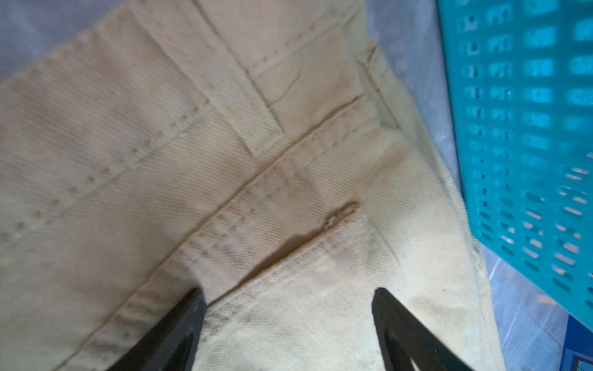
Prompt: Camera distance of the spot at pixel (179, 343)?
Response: 7.5 cm

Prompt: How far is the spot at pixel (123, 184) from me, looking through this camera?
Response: 7.8 cm

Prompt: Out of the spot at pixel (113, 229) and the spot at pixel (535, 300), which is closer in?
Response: the spot at pixel (113, 229)

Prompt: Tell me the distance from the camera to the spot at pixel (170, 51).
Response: 7.5 cm

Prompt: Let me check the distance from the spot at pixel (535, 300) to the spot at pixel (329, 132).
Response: 42.1 cm

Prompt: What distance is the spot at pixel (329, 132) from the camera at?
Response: 9.5 cm

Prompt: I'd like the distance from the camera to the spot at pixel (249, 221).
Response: 9.3 cm

